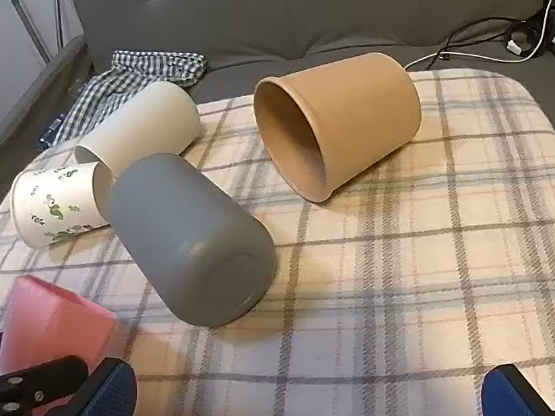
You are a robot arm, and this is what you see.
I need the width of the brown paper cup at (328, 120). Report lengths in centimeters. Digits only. 7.1
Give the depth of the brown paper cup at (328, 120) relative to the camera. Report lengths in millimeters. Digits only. 230
